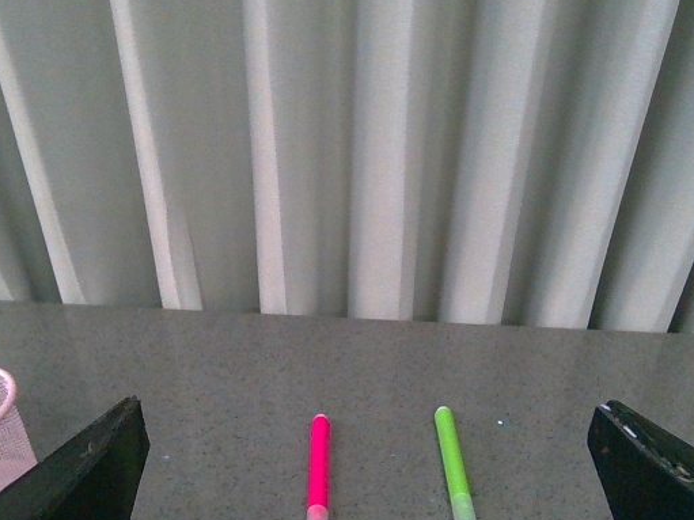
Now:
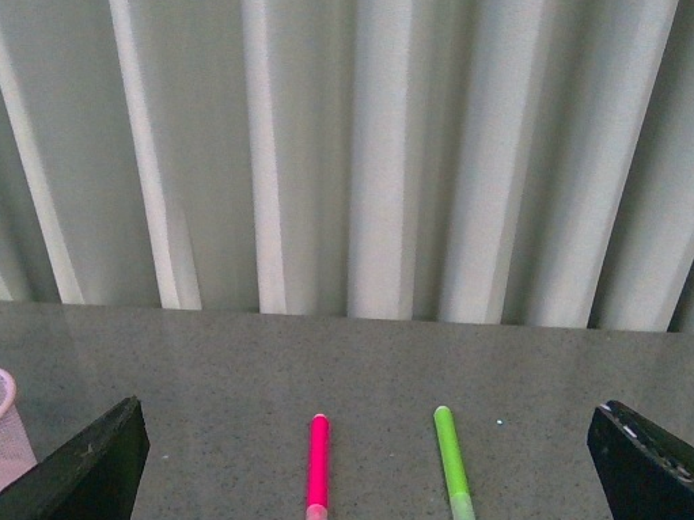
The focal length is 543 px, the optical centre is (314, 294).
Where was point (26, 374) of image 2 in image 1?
[27, 374]
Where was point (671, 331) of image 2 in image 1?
[672, 332]
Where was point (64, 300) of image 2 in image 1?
[65, 300]
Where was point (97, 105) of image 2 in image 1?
[97, 104]
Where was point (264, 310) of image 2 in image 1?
[264, 310]
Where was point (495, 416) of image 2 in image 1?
[495, 416]
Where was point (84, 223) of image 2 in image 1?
[85, 223]
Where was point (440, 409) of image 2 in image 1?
[441, 409]
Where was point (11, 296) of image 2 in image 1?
[12, 296]
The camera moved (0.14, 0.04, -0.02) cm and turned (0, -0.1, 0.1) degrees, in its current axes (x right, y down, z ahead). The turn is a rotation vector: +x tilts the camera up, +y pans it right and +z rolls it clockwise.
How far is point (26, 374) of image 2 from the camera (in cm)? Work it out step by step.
Match in image 1: (27, 374)
Lens distortion: small
Without the rotation = (27, 374) rotated by (0, 0.1, -0.1) degrees = (28, 374)
Shift in x = 28 - 26 = 2 px, too small to triangulate
Depth by eye ≈ 56.0 cm
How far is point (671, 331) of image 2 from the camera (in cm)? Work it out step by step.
Match in image 1: (672, 332)
Lens distortion: small
Without the rotation = (672, 332) rotated by (0, 0.1, -0.1) degrees = (673, 331)
Shift in x = 673 - 671 = 2 px, too small to triangulate
Depth by eye ≈ 63.8 cm
